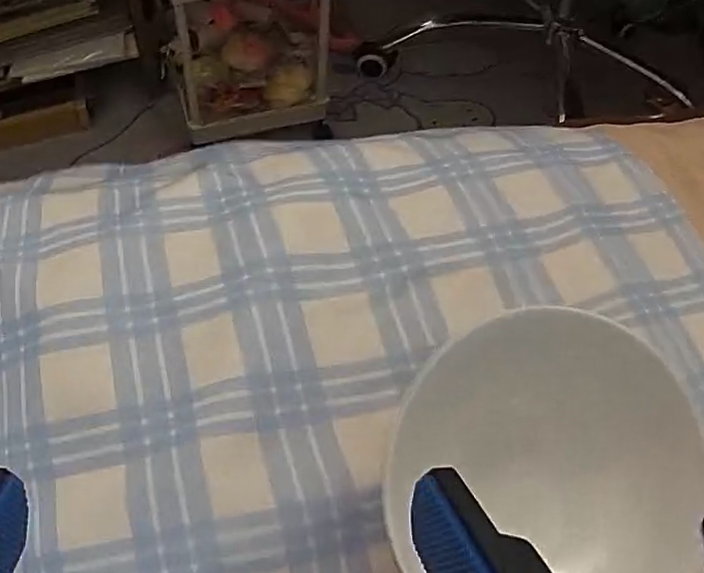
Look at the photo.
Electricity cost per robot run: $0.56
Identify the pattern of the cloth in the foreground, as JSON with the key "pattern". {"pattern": "checked"}
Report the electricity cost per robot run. The electricity cost per robot run is $0.56.
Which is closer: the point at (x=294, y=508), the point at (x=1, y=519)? The point at (x=1, y=519)
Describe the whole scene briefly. A round, pale bowl rests on a blue-and-cream checked cloth, with the blue and black tips of a gripper in the foreground. Behind the cloth are a light-coloured cart holding assorted items, stacked papers or books, and the shiny metal legs of a wheeled base on the floor.
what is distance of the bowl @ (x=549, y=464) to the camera 203 mm
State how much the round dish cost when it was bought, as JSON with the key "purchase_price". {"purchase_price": "cannot tell from the photo"}
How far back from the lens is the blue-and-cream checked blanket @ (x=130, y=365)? 223 mm
